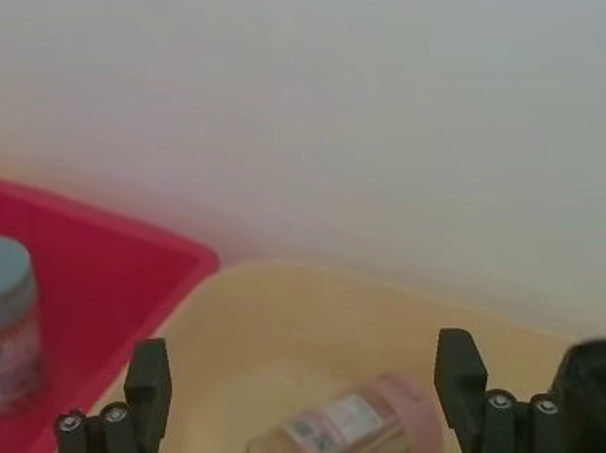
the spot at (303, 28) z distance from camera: 306mm
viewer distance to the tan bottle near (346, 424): 244mm
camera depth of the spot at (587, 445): 161mm
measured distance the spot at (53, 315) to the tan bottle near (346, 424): 209mm
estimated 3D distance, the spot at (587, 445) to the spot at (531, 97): 165mm
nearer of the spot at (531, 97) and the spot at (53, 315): the spot at (531, 97)
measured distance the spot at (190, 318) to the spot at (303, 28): 150mm
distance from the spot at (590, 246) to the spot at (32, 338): 273mm
